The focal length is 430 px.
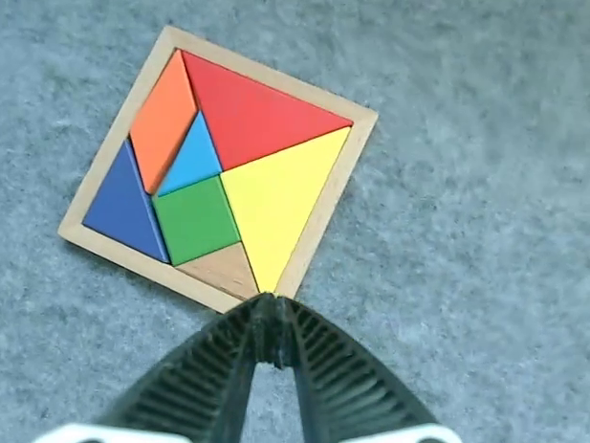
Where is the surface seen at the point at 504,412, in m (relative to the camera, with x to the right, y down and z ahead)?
(0.096, 0.088, 0.196)

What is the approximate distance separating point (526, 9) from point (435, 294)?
157 millimetres

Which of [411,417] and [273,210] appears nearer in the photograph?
[411,417]

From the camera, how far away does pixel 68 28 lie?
240 millimetres

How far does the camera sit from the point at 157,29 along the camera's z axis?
0.236m

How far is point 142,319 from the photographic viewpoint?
0.701ft

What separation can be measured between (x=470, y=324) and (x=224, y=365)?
0.147 meters

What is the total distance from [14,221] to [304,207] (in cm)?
15.0

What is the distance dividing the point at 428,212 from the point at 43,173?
0.200 meters

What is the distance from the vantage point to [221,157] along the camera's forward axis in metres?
0.213

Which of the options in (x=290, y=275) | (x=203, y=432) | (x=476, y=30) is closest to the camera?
(x=203, y=432)

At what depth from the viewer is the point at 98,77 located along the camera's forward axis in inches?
9.22

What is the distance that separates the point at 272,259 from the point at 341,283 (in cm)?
3.6

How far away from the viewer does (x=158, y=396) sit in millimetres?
85

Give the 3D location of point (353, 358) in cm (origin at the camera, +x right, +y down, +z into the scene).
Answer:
(1.3, 3.1, 9.8)

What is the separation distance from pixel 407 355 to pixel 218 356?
0.427 ft

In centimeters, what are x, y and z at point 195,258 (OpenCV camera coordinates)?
(-4.8, 1.8, 20.8)

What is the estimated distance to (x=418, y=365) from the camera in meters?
0.202

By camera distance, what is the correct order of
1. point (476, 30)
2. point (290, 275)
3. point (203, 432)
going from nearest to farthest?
point (203, 432) → point (290, 275) → point (476, 30)

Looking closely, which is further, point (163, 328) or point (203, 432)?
point (163, 328)

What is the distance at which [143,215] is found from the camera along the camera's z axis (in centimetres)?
21.2

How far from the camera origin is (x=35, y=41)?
24.0 centimetres

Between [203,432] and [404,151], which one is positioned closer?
[203,432]
